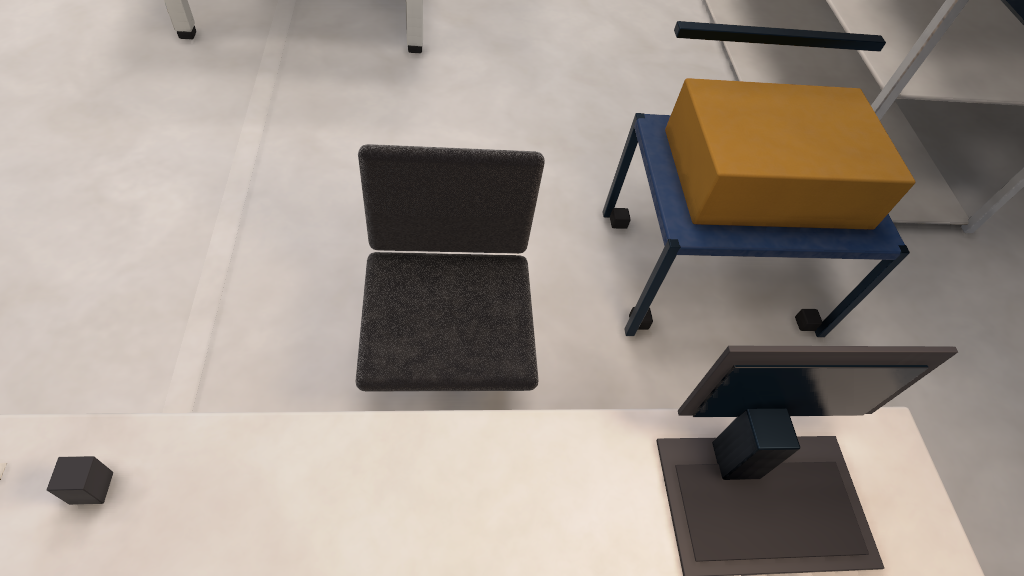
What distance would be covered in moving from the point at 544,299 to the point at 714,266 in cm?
84.2

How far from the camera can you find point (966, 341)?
110.45 inches

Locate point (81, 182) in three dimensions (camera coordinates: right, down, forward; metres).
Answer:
(-1.914, -0.469, 2.775)

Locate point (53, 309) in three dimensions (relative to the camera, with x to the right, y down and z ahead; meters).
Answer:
(-1.766, 0.083, 2.404)

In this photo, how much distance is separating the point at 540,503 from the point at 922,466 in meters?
1.00

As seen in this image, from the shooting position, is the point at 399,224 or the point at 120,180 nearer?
the point at 399,224

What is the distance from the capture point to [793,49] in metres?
3.94

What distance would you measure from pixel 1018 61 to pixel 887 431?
6.969 ft

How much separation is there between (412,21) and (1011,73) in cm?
282.7

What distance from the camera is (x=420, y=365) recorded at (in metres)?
1.90

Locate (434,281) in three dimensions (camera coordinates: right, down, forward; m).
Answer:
(-0.259, -0.022, 2.090)

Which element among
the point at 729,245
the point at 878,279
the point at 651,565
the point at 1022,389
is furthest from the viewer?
the point at 1022,389

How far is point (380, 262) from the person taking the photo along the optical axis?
211.0 centimetres

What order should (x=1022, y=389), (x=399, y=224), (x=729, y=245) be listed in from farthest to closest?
1. (x=1022, y=389)
2. (x=729, y=245)
3. (x=399, y=224)

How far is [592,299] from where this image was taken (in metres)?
2.71

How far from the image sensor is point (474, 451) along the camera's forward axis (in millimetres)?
1499

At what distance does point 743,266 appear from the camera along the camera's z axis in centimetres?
291.7

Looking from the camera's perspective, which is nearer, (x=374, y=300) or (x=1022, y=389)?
(x=374, y=300)

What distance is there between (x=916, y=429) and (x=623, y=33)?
9.938ft

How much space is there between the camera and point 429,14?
3816 millimetres

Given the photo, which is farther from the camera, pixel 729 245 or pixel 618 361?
pixel 618 361

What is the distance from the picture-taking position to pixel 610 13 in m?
4.04

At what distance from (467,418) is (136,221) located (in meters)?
1.98
